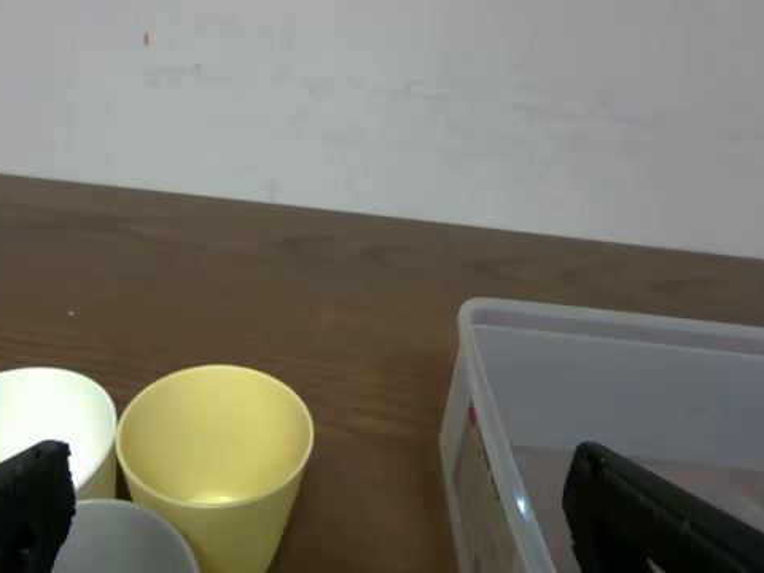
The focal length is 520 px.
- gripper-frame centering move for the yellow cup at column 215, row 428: 1.9 inches left; 3.9 inches down.
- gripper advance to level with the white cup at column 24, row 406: 4.5 inches.
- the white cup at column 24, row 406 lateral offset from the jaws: 5.1 inches left.
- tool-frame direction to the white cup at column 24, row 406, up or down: Down.
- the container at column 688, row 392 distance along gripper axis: 7.2 inches.
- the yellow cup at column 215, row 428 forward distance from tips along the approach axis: 5.0 inches.
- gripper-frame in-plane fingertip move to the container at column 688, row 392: 8.9 inches right; 4.7 inches down.
